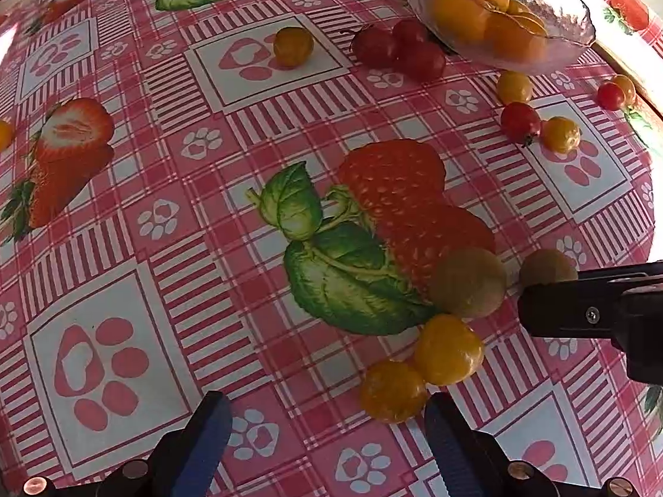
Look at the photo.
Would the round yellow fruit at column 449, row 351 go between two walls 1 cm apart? No.
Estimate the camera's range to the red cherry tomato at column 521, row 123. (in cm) Its depth is about 13.7 cm.
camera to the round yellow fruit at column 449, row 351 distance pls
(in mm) Somewhere near 108 mm.
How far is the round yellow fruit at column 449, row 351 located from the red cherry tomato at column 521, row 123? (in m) They're about 0.114 m apart.
